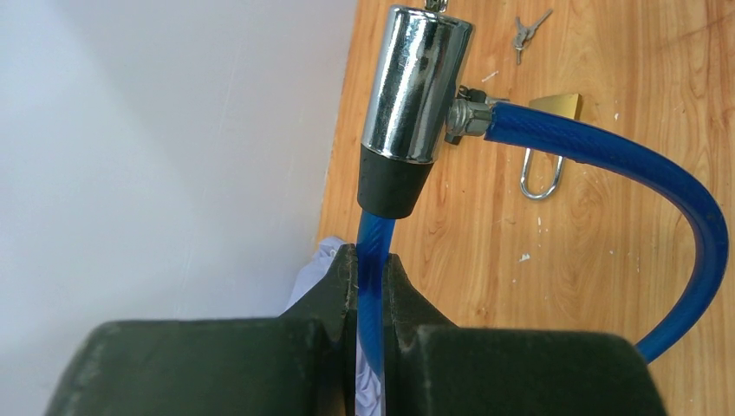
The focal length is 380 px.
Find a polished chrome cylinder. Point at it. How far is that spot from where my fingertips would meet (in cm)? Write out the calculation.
Where the fingertips would meet: pixel (372, 258), depth: about 14.9 cm
Polished chrome cylinder: pixel (427, 36), depth: about 9.4 cm
Ahead = object depth - fingertip depth = 9.4 - 14.9 = -5.5 cm
Right of the fingertips: about 1.4 cm
Down from the fingertips: about -6.3 cm
Distance = sqrt(ahead^2 + right^2 + down^2) = sqrt((-5.5)^2 + 1.4^2 + (-6.3)^2) = 8.5 cm
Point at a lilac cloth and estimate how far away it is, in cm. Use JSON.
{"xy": [309, 275], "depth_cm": 69.3}
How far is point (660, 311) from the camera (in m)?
0.30
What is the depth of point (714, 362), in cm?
27.1
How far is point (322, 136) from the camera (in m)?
0.82
